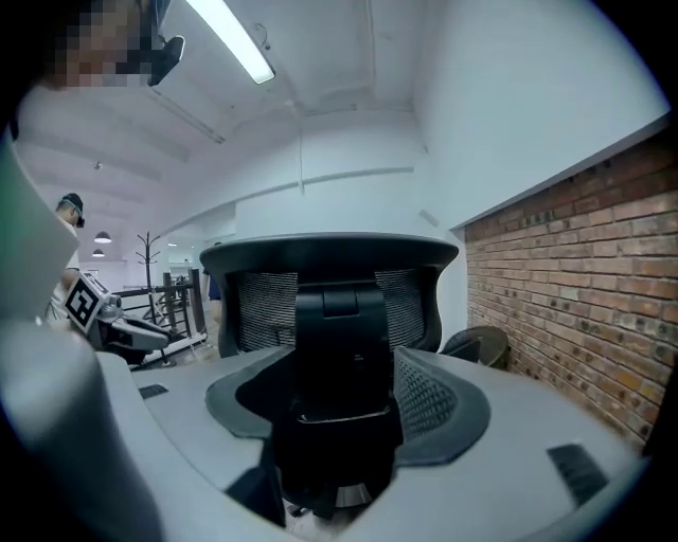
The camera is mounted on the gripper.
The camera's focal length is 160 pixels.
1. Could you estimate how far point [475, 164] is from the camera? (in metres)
0.77
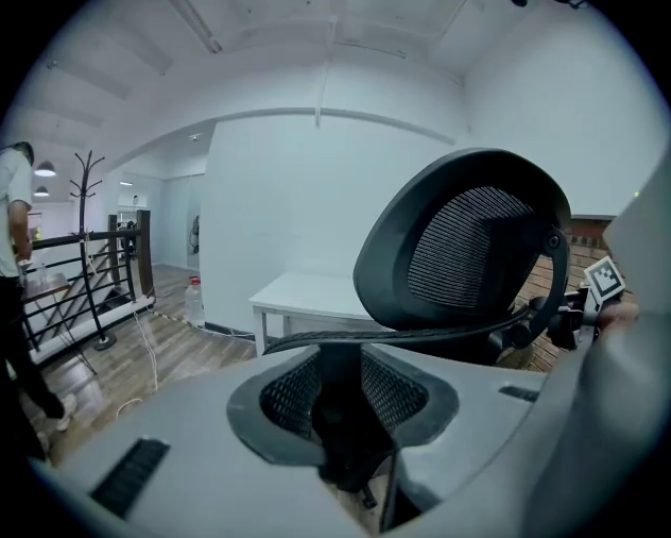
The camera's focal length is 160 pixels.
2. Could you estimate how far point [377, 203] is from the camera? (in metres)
1.21
